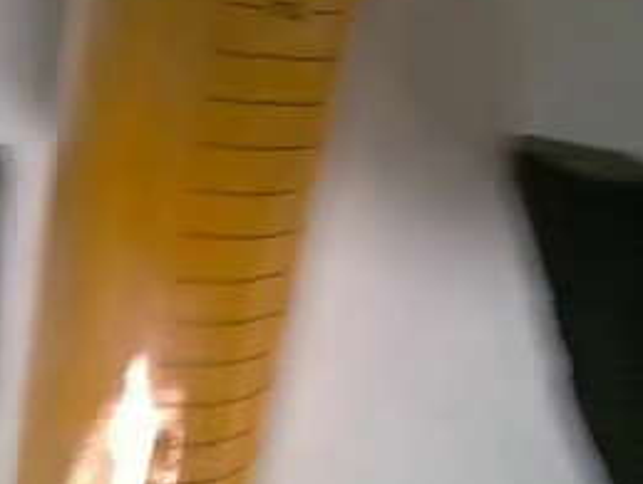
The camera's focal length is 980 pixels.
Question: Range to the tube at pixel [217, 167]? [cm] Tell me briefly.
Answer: The camera is separated from the tube at pixel [217, 167] by 9.5 cm.

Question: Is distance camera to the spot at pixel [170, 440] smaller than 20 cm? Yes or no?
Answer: Yes

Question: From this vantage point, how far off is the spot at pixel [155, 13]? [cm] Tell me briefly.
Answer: The camera sees the spot at pixel [155, 13] at a depth of 8.8 cm.

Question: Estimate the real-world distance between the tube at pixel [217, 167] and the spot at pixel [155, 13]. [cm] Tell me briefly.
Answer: Going straight from the tube at pixel [217, 167] to the spot at pixel [155, 13] covers 1.6 cm.

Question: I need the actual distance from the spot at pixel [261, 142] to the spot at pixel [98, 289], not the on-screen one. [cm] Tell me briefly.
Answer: The distance from the spot at pixel [261, 142] to the spot at pixel [98, 289] is 2.2 cm.

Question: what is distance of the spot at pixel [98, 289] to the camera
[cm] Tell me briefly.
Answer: The range from the camera to the spot at pixel [98, 289] is 9.8 cm.

